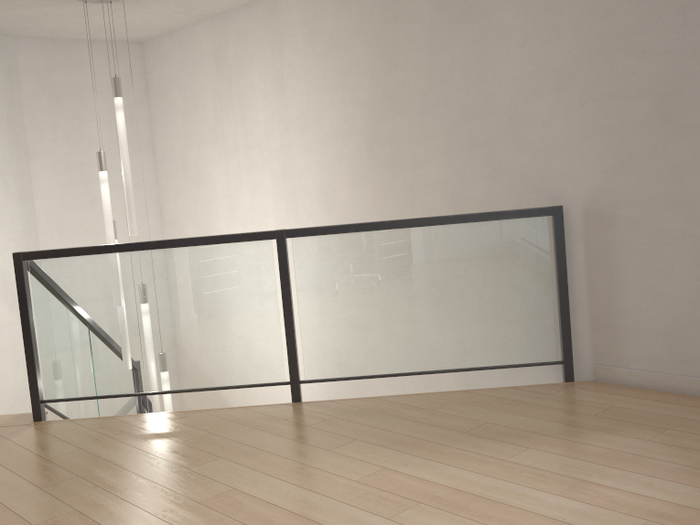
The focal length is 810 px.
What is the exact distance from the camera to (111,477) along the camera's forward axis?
3.75m

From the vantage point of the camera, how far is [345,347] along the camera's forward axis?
15.3ft

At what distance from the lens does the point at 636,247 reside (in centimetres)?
431

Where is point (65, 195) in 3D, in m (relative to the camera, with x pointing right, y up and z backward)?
(-2.57, 0.61, -7.31)

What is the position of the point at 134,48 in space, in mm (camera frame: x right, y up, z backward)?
(-2071, 2049, -7718)

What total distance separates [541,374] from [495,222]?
39.6 inches

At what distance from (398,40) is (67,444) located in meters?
3.20

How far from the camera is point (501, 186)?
16.0 feet

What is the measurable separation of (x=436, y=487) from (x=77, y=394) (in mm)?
2442

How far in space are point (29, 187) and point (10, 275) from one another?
899mm

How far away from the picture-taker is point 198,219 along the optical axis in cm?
747

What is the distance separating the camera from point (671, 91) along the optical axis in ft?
13.3

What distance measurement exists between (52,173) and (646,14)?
5239 mm

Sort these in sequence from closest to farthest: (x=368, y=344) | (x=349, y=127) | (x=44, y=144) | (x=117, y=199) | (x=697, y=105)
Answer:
1. (x=697, y=105)
2. (x=368, y=344)
3. (x=349, y=127)
4. (x=44, y=144)
5. (x=117, y=199)

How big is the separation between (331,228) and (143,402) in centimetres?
289

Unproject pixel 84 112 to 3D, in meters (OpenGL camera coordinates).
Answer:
(-2.44, 1.38, -7.41)

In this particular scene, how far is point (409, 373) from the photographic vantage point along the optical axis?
15.3 ft

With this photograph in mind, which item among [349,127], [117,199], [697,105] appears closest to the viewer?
[697,105]

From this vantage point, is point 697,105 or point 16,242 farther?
point 16,242

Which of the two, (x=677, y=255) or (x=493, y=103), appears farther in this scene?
(x=493, y=103)

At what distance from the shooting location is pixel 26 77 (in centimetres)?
704

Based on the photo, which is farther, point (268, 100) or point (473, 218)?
point (268, 100)

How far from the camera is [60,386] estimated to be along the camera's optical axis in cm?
478
